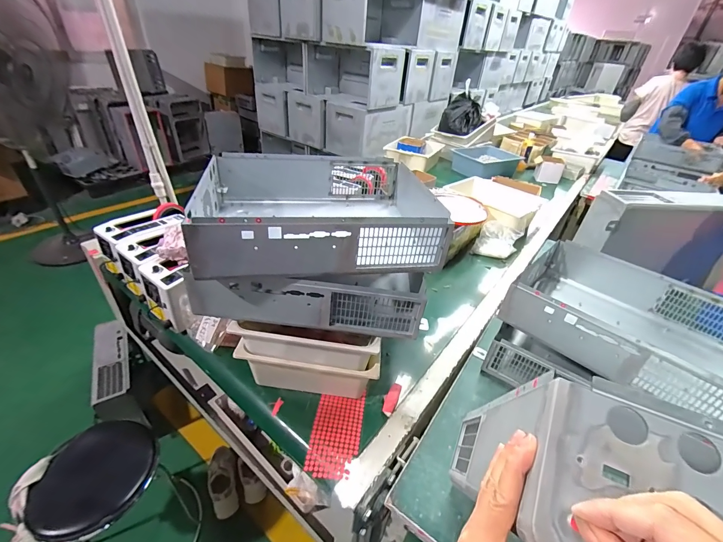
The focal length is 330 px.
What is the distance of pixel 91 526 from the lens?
0.741 m

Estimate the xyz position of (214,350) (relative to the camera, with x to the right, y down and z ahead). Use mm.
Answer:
(-335, 181, 750)

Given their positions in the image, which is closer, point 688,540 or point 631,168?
point 688,540

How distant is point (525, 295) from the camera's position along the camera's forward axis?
68.1cm

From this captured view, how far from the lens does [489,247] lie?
3.868 ft

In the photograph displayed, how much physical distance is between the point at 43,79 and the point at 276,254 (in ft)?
6.520

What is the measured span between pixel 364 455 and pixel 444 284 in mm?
577

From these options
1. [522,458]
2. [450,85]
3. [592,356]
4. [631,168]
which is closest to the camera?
[522,458]

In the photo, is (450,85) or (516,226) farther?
(450,85)

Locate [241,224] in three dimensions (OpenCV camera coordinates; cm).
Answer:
(-17.2, -6.7, 47.3)

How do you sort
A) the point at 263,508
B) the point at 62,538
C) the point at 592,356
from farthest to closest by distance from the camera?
the point at 263,508, the point at 62,538, the point at 592,356

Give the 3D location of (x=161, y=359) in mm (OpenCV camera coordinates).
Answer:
(-658, 293, 1088)

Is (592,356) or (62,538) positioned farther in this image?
(62,538)

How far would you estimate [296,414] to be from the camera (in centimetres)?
66.1

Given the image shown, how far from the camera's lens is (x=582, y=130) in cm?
216.1

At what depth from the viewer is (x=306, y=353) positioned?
64.9 centimetres

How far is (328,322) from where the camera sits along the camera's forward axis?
1.953ft

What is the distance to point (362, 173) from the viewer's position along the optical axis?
1350mm

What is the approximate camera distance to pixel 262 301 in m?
0.581

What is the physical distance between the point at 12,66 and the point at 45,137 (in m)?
0.727

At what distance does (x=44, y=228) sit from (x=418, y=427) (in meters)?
2.696

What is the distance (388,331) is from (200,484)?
1053 millimetres

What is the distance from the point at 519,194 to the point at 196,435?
1.669 m
